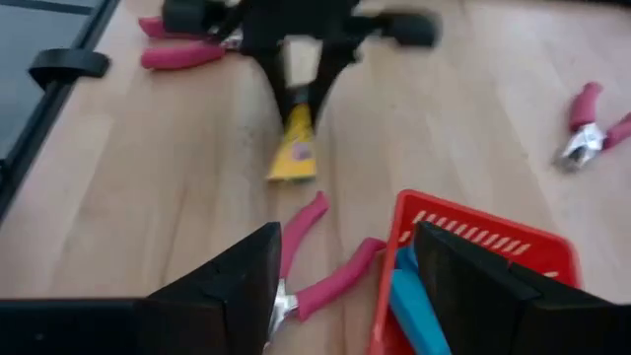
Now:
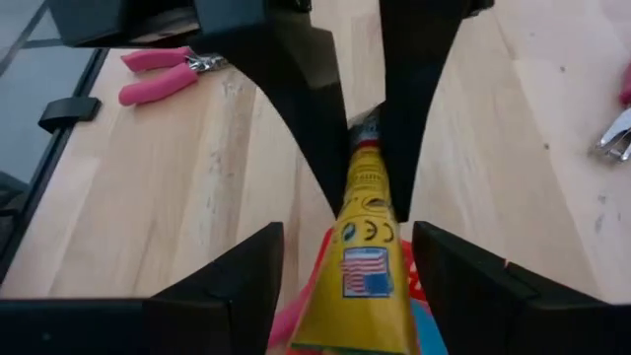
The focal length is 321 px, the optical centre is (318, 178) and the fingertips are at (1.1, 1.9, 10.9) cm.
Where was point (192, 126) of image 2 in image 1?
[220, 100]
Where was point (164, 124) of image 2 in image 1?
[187, 94]
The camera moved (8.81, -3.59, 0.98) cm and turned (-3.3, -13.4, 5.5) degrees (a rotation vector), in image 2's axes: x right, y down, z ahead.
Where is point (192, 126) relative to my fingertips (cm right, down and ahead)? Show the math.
In image 1: (220, 100)
Lens distortion: small
With the camera's turn undone = (220, 100) rotated by (3.3, 13.4, -5.5) degrees = (289, 90)
Parallax in x = 289 - 192 = 97 px
Pixels from centre = 289 - 318 = -29 px
Depth = (focal length · move right - pixels from centre · move ahead) / parallax = (321 · 8.81 - (-29) · 0.98) / 97 = (2828.01 - (-28.42)) / 97 = 2856.43 / 97 = 29.4 cm
Right of the camera = (x - centre x) · depth / focal length = (192 - 318) · 29.4 / 321 = -11.5 cm
Down from the camera = (y - centre y) · depth / focal length = (126 - 178) · 29.4 / 321 = -4.8 cm
From the fingertips = (right, down, depth) - fingertips = (-11.5, -4.8, 29.4) - (1.1, 1.9, 10.9) = (-12.6, -6.7, 18.5) cm
Between the fingers? no
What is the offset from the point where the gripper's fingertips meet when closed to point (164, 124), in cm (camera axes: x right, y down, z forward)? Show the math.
In image 1: (187, 94)
Lens distortion: small
With the camera's turn undone = (187, 94) rotated by (3.3, 13.4, -5.5) degrees = (259, 89)
Parallax in x = 259 - 164 = 95 px
Pixels from centre = 259 - 318 = -59 px
Depth = (focal length · move right - pixels from centre · move ahead) / parallax = (321 · 8.81 - (-59) · 0.98) / 95 = (2828.01 - (-57.82)) / 95 = 2885.83 / 95 = 30.4 cm
Right of the camera = (x - centre x) · depth / focal length = (164 - 318) · 30.4 / 321 = -14.6 cm
Down from the camera = (y - centre y) · depth / focal length = (124 - 178) · 30.4 / 321 = -5.1 cm
From the fingertips = (right, down, depth) - fingertips = (-14.6, -5.1, 30.4) - (1.1, 1.9, 10.9) = (-15.7, -7.0, 19.5) cm
Between the fingers? no
